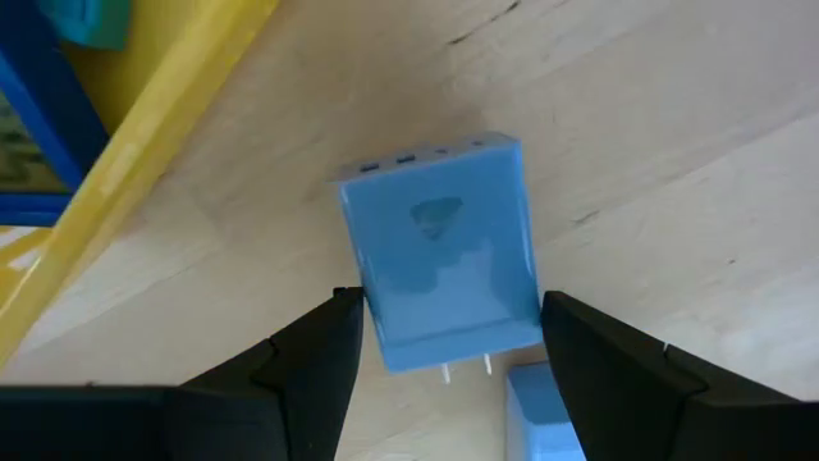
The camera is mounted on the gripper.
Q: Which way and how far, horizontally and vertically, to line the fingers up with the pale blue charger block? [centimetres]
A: Left by 0.3 centimetres; up by 1.3 centimetres.
